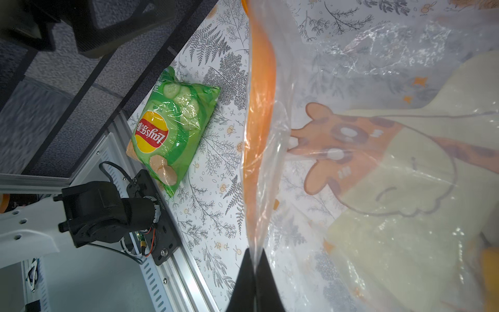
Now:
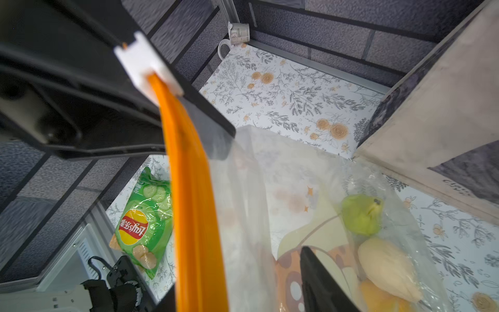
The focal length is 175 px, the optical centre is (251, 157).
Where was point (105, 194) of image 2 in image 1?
[127, 103]
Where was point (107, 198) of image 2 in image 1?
[130, 108]
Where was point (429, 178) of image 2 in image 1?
out of view
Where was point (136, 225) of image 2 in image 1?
[153, 131]
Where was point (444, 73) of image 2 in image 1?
out of view
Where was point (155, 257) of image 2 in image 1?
[175, 173]
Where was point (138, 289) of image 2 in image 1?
[156, 206]
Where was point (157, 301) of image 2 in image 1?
[176, 223]
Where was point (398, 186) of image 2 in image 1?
out of view
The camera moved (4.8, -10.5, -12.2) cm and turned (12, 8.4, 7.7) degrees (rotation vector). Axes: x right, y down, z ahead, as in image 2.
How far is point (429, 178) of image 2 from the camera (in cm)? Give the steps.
In image 1: out of view, so can't triangulate
Depth by eye ≈ 31.7 cm
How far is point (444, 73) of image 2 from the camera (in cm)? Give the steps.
In image 1: out of view, so can't triangulate
Depth by eye ≈ 19.9 cm
